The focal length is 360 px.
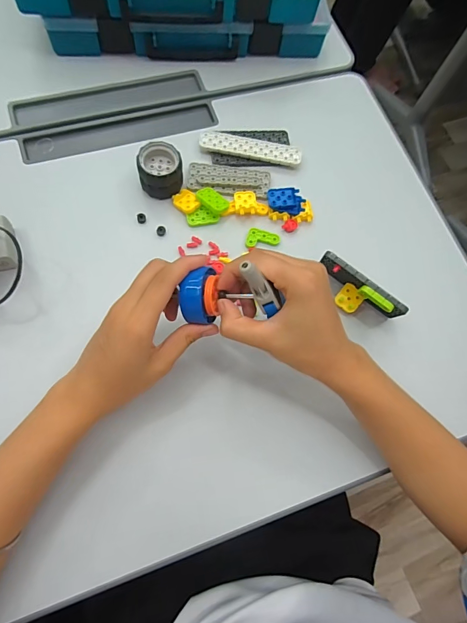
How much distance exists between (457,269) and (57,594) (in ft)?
1.78

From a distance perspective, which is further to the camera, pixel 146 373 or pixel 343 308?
pixel 343 308

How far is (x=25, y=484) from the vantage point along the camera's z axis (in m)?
0.26

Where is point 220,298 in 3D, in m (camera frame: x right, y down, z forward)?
(-0.011, -0.010, 0.304)

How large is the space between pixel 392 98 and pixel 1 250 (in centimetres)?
124.7

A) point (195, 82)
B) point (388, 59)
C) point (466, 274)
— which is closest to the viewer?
point (466, 274)

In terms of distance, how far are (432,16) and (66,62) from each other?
164.9 centimetres

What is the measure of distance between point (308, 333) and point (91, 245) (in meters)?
0.26

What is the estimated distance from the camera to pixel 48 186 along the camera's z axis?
425mm

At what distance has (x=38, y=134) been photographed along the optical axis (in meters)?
0.45

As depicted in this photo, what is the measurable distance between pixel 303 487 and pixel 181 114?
1.570 feet

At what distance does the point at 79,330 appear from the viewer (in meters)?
0.37

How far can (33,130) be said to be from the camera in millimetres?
452

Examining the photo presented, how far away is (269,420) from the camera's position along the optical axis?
375 millimetres

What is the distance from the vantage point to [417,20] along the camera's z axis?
156.6cm

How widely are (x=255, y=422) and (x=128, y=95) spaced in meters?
0.45

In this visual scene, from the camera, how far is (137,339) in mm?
272

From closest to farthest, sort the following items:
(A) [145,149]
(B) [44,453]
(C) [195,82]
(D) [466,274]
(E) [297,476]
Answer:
(B) [44,453], (E) [297,476], (A) [145,149], (D) [466,274], (C) [195,82]

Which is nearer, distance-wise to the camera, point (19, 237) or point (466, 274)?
point (19, 237)

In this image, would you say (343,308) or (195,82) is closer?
(343,308)

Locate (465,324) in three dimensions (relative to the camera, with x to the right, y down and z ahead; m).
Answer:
(0.290, 0.018, 0.464)

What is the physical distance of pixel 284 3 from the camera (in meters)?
0.47

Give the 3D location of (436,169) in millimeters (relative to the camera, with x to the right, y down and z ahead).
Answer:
(726, -504, 1365)
